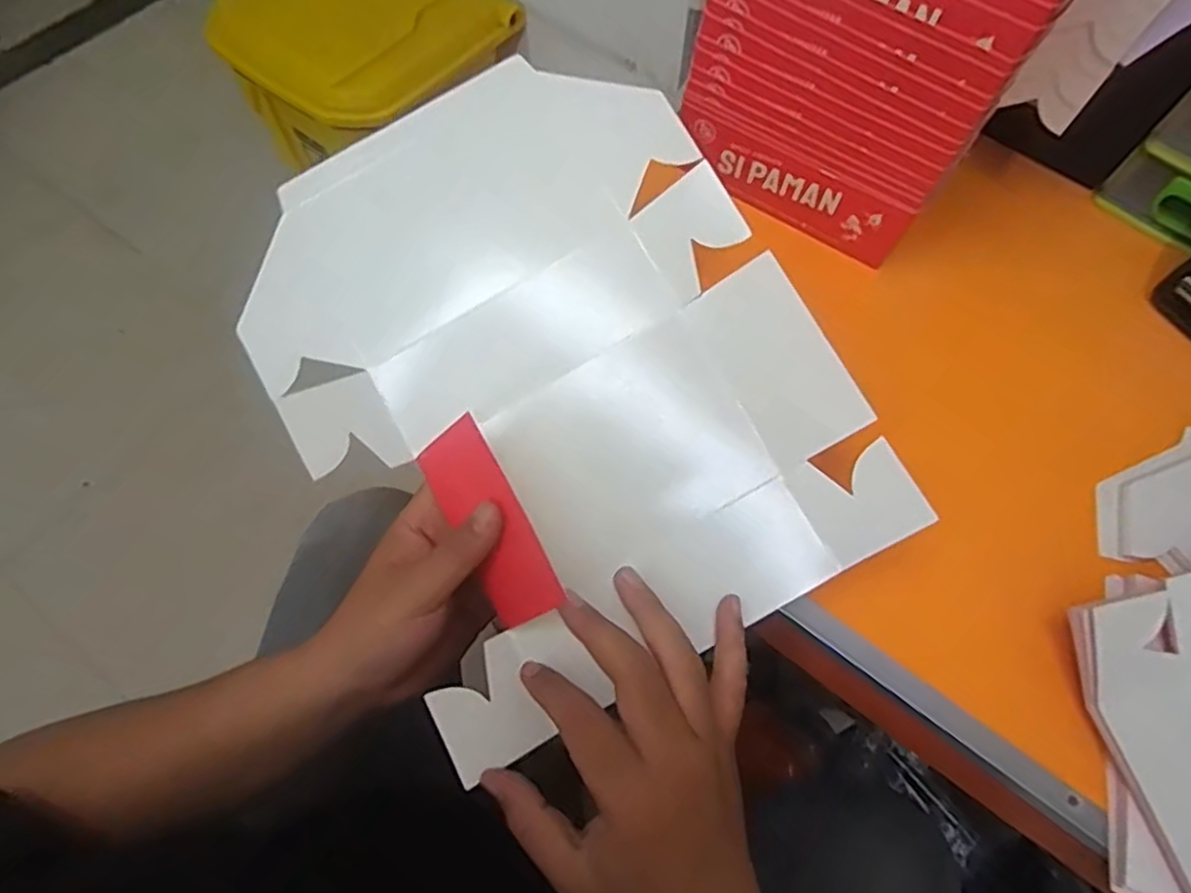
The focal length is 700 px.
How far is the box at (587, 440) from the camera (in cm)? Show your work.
Edge pixels: (398, 121), (700, 653)
Real size ≈ 33.8 cm
Size in pixels = √((700 - 398)² + (653 - 121)²) = 612 px
Distance from the camera = focal length · real size / size in pixels = 700 · 33.8 / 612 = 38.7 cm
